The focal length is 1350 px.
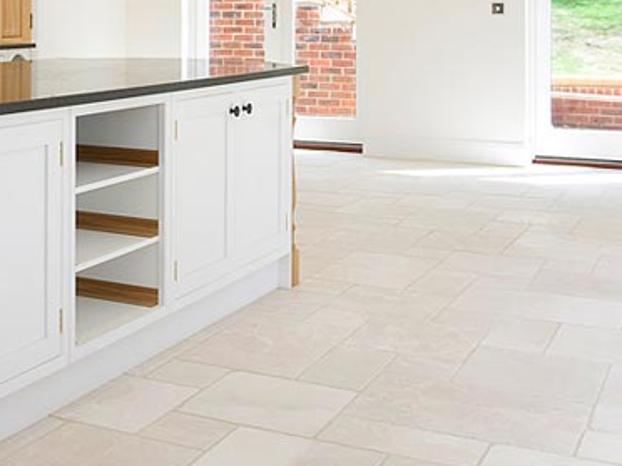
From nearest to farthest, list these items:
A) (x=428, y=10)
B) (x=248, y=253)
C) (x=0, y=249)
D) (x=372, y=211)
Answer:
(x=0, y=249) → (x=248, y=253) → (x=372, y=211) → (x=428, y=10)

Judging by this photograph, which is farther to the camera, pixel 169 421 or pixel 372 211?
pixel 372 211

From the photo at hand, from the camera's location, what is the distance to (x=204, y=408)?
351 cm

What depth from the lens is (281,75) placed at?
4.81 meters

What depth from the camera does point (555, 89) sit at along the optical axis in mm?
9550

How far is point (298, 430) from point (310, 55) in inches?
282

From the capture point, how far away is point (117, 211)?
4.02m

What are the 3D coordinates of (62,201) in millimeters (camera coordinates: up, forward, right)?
(78, 3241, -604)

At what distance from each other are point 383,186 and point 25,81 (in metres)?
4.71

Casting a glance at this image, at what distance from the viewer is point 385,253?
5.92 meters

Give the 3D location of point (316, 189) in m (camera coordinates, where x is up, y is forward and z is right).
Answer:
(0.25, 8.02, 0.02)

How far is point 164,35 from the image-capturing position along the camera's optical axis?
1050 cm

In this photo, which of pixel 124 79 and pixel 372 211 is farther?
pixel 372 211

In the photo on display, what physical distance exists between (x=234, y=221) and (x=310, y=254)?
1.40m

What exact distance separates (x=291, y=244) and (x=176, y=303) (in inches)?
43.4

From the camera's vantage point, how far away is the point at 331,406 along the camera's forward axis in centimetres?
356

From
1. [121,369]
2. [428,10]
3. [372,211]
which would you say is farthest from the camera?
[428,10]

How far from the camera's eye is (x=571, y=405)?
12.1ft

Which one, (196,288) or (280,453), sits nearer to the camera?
(280,453)

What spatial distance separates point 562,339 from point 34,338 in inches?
75.1

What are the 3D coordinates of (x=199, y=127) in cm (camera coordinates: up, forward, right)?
(32, 413, -34)

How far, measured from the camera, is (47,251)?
10.5 feet

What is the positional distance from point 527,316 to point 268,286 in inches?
35.9
